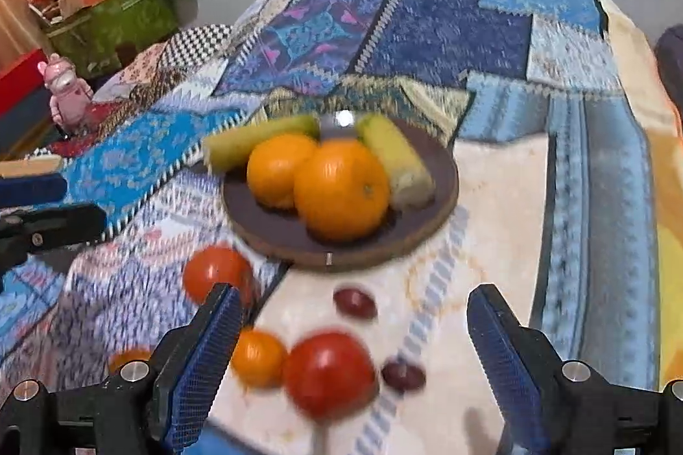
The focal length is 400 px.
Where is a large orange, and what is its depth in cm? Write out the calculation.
Location: (344, 183)
Edges: (307, 227), (377, 158)
Size in pixels = √((377 - 307)² + (227 - 158)²) = 98 px
Physical size ≈ 6.7 cm
Distance = focal length × physical size / size in pixels = 400 × 6.7 / 98 = 27.3 cm
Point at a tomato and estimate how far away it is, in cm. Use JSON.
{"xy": [329, 373], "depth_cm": 18.1}
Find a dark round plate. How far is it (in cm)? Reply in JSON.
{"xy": [272, 233], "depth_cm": 29.2}
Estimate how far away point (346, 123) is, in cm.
39.1
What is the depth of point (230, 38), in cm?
75.6
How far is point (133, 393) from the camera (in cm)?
6.6
